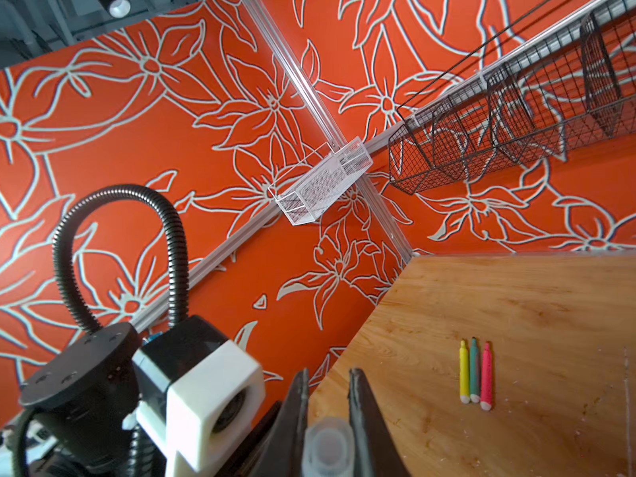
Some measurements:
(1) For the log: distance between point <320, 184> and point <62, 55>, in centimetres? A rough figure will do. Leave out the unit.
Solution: 59
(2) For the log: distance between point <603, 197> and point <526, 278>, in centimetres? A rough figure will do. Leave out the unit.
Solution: 19
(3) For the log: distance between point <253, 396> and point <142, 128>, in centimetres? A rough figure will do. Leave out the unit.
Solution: 70
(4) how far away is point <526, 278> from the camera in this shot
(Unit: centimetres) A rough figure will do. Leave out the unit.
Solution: 56
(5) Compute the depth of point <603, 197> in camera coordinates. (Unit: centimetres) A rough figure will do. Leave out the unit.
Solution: 47
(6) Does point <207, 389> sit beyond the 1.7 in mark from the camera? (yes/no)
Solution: Yes.
